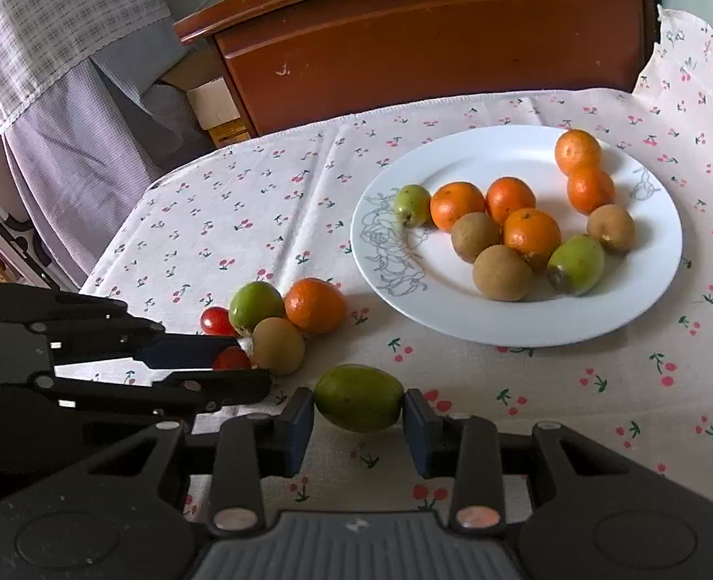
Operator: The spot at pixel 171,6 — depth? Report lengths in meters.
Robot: 0.66
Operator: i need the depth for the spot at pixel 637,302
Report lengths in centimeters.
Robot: 16
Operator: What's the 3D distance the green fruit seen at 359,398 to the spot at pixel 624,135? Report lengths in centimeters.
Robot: 31
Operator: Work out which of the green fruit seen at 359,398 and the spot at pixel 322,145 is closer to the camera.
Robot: green fruit seen at 359,398
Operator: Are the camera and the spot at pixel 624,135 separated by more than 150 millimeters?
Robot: Yes.
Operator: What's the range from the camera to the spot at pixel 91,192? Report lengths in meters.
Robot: 0.56
